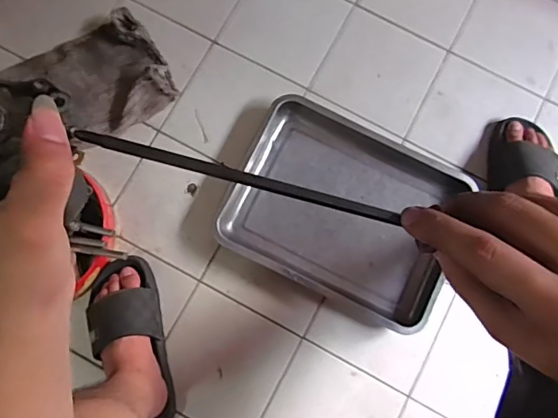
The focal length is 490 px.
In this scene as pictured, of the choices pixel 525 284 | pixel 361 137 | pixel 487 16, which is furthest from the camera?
pixel 487 16

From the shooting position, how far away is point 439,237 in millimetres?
236

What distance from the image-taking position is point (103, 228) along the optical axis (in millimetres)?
790

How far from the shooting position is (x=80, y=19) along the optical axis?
91.9 cm

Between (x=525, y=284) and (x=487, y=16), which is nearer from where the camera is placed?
(x=525, y=284)

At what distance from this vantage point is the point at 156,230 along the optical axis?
0.838 metres

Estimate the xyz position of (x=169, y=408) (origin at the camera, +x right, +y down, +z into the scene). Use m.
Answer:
(-0.175, 0.319, 0.782)

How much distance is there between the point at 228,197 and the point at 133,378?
0.328 meters

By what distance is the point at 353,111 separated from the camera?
903 millimetres

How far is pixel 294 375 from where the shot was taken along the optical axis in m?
0.812

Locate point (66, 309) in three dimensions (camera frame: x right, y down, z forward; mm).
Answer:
(-117, 56, 270)

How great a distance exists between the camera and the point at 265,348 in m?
0.818

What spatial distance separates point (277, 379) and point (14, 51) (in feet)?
2.465

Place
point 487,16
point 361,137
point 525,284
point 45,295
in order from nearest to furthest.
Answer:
point 525,284, point 45,295, point 361,137, point 487,16

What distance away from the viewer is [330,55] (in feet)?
3.003

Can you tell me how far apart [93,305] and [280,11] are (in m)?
0.629

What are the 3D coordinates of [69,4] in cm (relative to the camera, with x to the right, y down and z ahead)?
(-40.0, -39.1, 93.5)

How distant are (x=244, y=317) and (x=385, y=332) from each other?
238 millimetres

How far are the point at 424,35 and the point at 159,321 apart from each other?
70.4 cm

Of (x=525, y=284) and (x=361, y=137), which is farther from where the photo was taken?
(x=361, y=137)

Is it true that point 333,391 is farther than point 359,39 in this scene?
No

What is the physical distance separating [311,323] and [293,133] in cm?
33.0

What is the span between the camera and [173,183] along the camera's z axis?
33.79 inches
